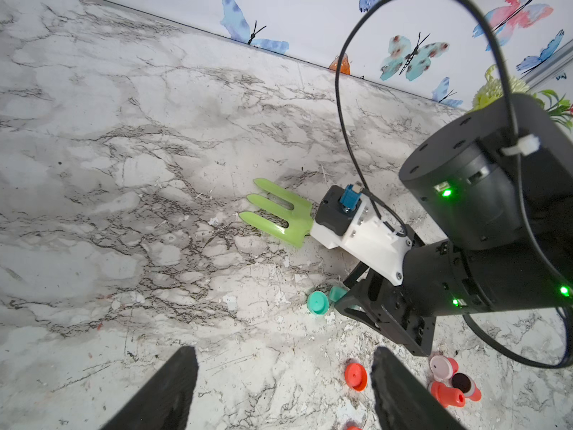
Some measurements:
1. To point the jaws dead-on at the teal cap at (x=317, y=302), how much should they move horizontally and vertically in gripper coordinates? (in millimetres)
45 millimetres right / 131 millimetres down
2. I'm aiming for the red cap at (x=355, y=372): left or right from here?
Right
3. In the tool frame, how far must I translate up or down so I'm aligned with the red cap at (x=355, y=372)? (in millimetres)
191 millimetres down
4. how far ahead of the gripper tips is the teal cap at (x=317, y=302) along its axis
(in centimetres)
15.9 centimetres
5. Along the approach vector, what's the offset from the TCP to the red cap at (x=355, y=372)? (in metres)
0.115 metres
